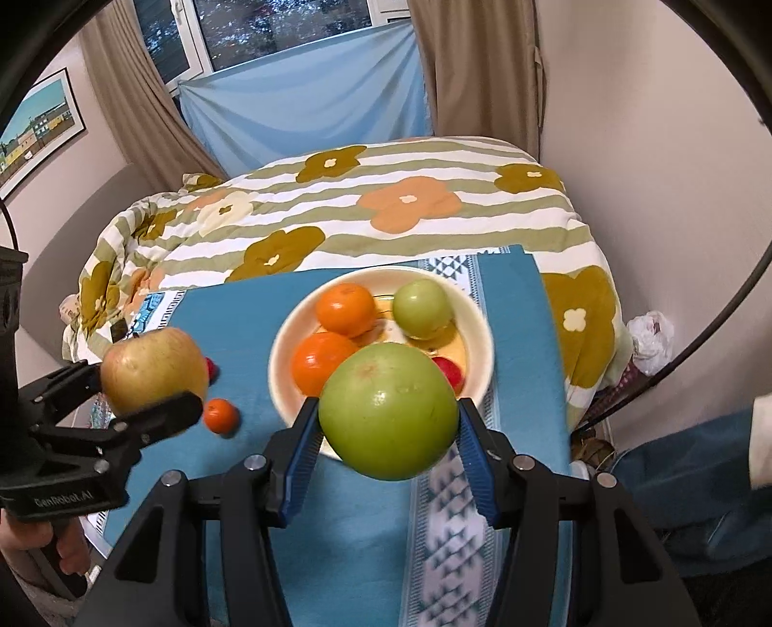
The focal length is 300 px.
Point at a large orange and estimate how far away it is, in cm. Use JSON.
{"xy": [347, 310], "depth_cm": 26.2}
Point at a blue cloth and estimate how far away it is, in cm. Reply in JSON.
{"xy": [350, 88], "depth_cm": 102.9}
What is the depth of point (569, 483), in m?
0.068
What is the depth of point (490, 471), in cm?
7.4
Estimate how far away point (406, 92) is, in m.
1.050
